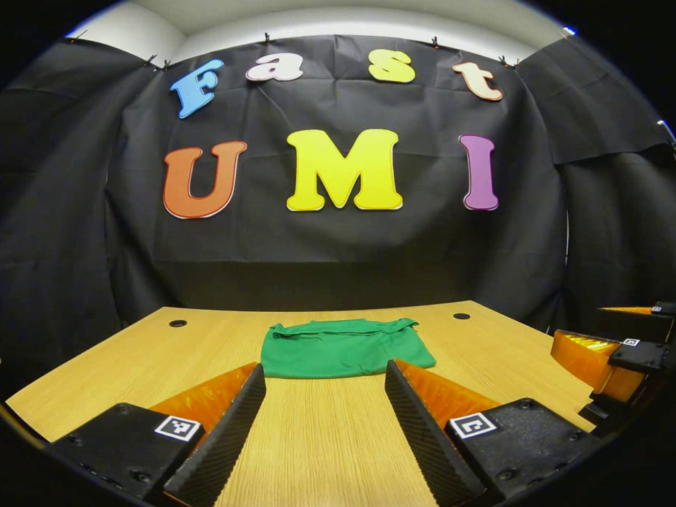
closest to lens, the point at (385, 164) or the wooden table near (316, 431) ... wooden table near (316, 431)
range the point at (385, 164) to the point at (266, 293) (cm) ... 58.9
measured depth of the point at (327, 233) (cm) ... 68.4
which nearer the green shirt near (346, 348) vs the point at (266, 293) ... green shirt near (346, 348)
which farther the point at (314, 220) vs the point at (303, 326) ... point at (314, 220)
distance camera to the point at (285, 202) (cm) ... 66.7
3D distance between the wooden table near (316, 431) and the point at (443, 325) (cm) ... 46.4
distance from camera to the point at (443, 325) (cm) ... 56.4
